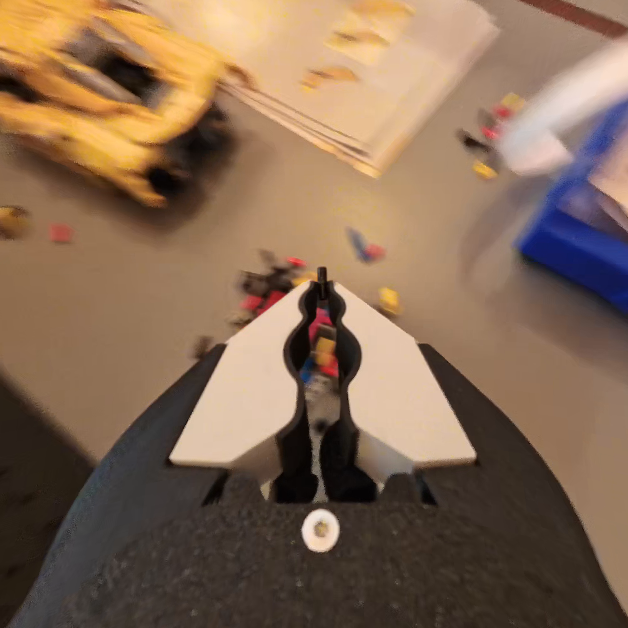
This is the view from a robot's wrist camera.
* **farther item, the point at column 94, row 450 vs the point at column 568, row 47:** point at column 568, row 47
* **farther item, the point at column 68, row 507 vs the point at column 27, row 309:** point at column 27, row 309
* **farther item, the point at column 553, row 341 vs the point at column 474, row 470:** point at column 553, row 341
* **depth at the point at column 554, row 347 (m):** 0.189
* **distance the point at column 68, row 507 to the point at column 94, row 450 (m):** 0.030
